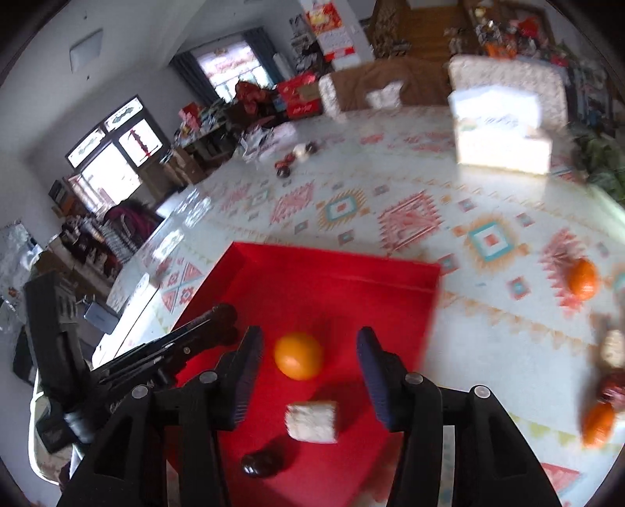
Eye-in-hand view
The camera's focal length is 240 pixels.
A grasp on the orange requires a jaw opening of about 3.6 centimetres.
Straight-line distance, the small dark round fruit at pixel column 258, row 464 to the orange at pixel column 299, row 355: 8.6 centimetres.
